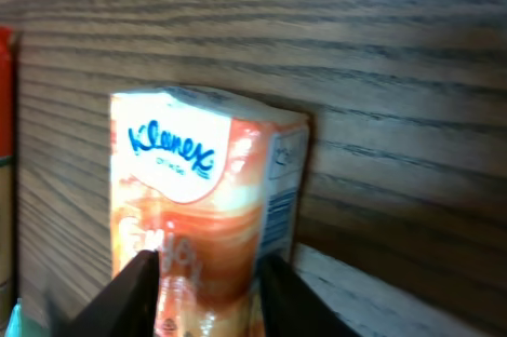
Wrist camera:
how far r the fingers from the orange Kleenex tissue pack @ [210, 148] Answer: Around 1.4 inches, I'd say.
